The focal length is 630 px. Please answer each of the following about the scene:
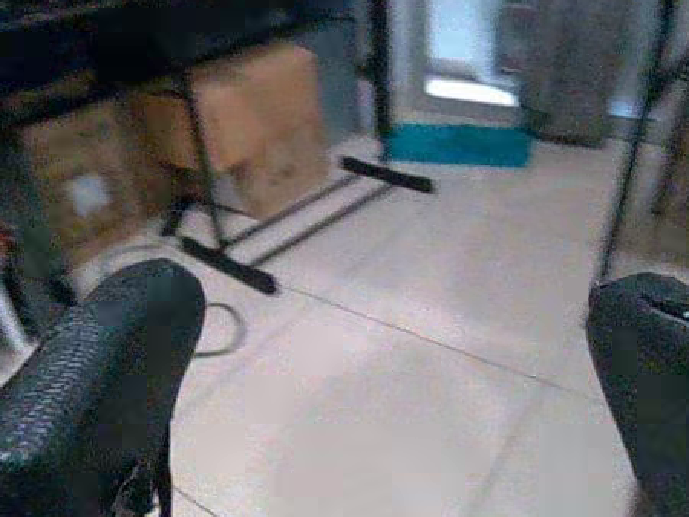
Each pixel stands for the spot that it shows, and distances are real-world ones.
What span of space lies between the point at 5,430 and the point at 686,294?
0.08 meters

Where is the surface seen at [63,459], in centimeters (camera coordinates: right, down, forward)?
(-2.8, 2.0, 6.2)

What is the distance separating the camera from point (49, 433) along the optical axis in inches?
2.43

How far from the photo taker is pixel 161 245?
1672 millimetres

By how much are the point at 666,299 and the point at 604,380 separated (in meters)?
0.02

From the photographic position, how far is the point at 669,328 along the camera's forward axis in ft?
0.25

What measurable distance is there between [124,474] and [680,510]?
2.62 inches

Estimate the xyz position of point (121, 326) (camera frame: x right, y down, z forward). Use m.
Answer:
(-0.025, 0.008, 0.070)

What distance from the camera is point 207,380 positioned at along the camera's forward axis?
1.25m

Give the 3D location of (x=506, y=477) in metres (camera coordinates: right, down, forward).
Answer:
(0.263, 0.357, 1.015)

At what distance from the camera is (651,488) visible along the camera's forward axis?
0.08 metres

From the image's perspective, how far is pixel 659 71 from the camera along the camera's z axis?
3.308ft

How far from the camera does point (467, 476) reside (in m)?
1.02

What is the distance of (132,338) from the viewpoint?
0.233 feet

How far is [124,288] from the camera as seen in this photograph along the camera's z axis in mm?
75

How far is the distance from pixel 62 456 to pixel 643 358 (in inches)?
2.78
